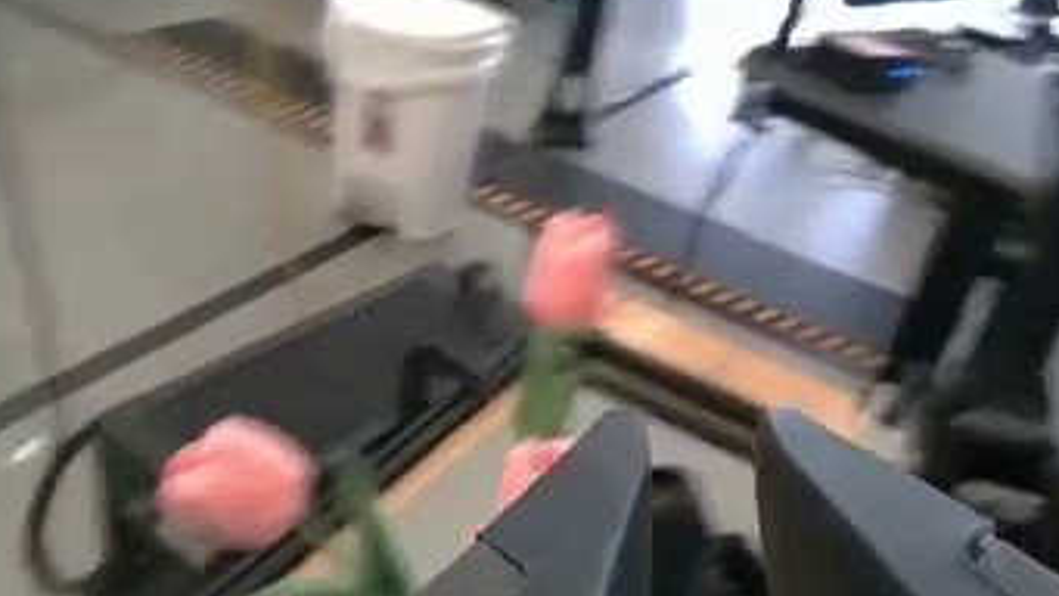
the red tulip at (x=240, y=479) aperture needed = 1.7 inches
